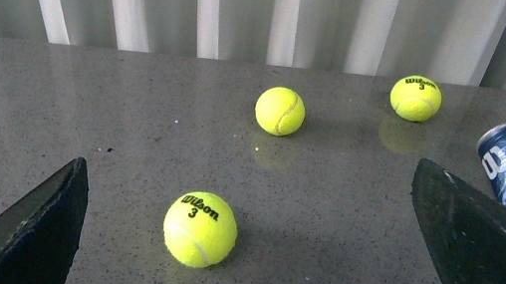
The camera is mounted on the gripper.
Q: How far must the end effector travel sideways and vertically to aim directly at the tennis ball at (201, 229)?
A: 1.6 centimeters left / 20.5 centimeters down.
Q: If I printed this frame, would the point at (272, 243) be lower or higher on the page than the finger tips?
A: Lower.
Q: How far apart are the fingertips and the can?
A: About 42.7 centimeters.
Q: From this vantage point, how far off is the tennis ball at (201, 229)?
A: About 34.2 centimeters.
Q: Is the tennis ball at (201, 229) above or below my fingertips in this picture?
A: Below.
